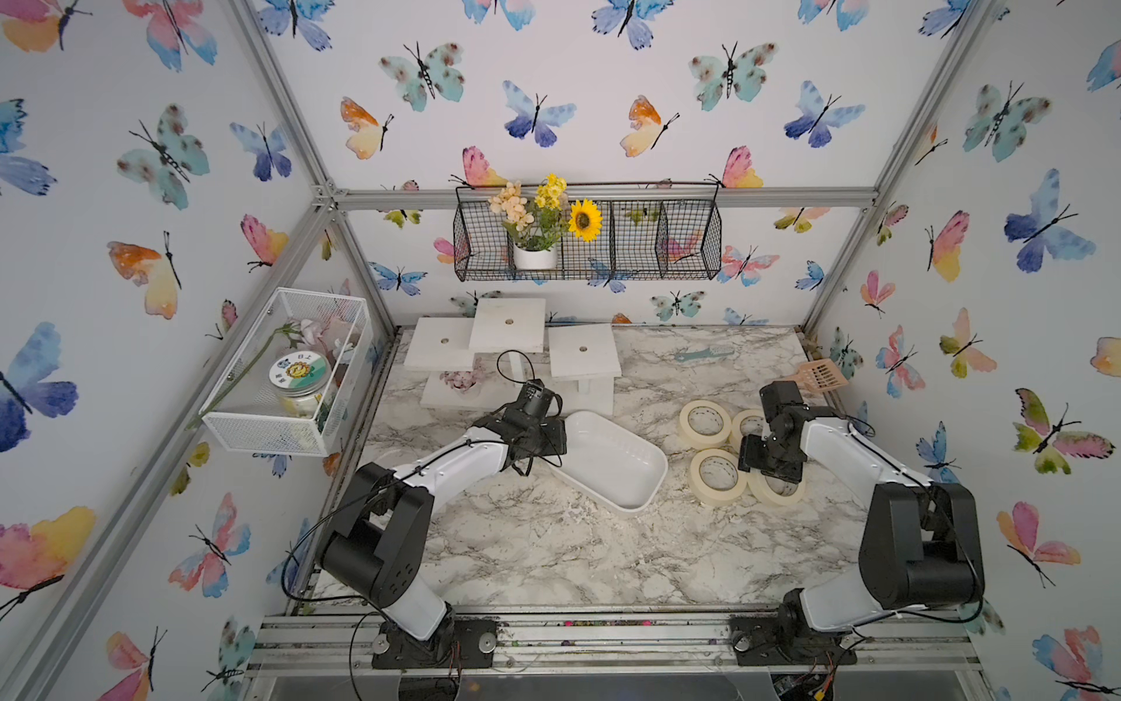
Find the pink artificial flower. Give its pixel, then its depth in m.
(460, 380), 0.988 m
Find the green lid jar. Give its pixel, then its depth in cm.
(298, 380), 65.4 cm
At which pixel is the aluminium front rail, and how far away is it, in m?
(285, 642), 0.766 m
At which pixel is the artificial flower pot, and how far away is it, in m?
(538, 217), 0.880 m
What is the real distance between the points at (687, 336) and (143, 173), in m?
1.10
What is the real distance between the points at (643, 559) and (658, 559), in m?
0.03
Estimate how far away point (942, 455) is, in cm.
80.9
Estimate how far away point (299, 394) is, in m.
0.66
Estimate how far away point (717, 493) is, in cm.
90.3
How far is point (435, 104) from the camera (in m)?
0.83
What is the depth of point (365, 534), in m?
0.48
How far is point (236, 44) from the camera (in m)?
0.71
